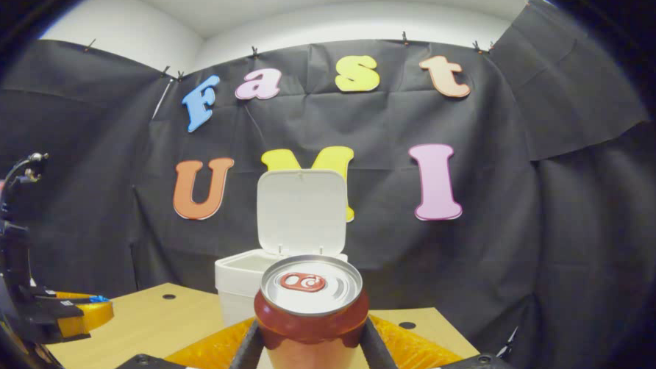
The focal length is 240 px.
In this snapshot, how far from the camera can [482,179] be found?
0.72 meters

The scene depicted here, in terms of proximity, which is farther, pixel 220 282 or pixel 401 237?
pixel 401 237

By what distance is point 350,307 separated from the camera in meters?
0.10

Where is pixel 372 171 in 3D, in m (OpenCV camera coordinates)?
(0.160, -0.055, 0.837)

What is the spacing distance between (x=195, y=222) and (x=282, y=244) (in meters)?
0.62

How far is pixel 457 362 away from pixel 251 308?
0.999ft

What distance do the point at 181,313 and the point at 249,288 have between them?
0.54m

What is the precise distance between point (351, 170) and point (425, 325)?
658 mm

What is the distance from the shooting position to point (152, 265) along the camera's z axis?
0.85m

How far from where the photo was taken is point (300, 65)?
1028 mm

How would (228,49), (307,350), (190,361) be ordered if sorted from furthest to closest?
(228,49)
(307,350)
(190,361)

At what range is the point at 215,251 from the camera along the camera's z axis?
847mm

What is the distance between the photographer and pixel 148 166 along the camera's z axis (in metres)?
0.95

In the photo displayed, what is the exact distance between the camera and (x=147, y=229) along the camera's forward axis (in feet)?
2.90

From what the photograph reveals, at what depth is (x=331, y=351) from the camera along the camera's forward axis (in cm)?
9.2

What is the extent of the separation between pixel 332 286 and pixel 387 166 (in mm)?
761

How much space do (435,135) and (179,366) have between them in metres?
0.93

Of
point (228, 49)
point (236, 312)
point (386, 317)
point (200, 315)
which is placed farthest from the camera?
point (228, 49)

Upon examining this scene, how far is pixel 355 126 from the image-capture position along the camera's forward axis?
0.90 meters

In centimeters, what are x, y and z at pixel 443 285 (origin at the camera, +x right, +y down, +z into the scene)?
(42.7, 39.4, 69.6)

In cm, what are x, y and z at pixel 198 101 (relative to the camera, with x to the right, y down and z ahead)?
(-67.4, -53.8, 105.1)

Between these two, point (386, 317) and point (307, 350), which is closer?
point (307, 350)

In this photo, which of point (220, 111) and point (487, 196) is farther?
point (220, 111)
